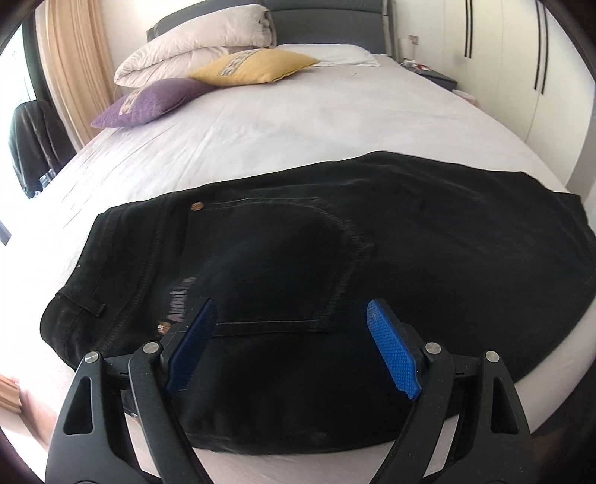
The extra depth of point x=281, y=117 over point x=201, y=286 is 260 millimetres.
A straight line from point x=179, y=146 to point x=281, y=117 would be 215 millimetres long.
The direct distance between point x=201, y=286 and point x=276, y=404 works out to 99 millimetres.
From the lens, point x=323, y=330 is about 133 millimetres away.
